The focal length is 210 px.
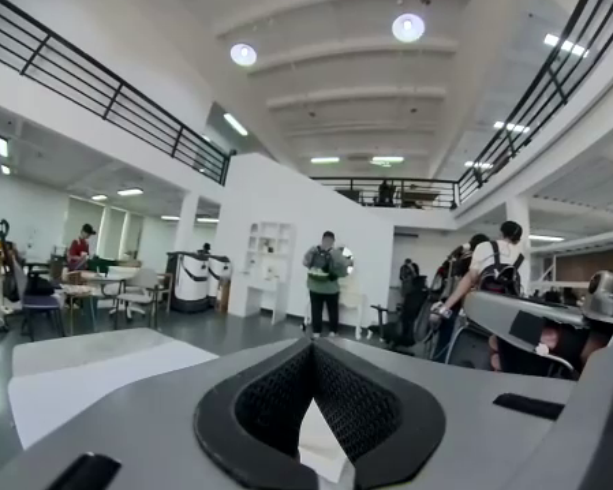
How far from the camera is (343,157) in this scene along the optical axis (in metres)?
7.838

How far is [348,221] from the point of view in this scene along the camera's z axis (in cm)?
382.3

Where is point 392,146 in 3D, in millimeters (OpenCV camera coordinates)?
(3220, -3667, 6908)

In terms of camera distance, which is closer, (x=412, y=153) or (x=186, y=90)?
(x=186, y=90)

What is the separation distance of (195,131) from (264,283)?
145.62 inches

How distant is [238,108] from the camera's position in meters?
4.829

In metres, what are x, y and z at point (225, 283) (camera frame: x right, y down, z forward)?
(-1.548, 0.744, 3.796)

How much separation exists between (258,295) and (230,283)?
0.614 meters

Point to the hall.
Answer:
[326, 277]

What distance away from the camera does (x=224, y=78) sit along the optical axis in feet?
13.465

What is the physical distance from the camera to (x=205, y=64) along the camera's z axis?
3.513 meters

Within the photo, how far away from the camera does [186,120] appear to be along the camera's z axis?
3661 mm

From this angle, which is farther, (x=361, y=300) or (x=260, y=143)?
(x=260, y=143)

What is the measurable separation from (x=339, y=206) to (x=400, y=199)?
2.455m

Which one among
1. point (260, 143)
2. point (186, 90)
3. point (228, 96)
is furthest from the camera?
point (260, 143)

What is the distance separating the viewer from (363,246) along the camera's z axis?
371.2 cm

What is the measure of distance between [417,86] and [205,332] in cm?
730.7

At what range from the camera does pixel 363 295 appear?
3475 mm
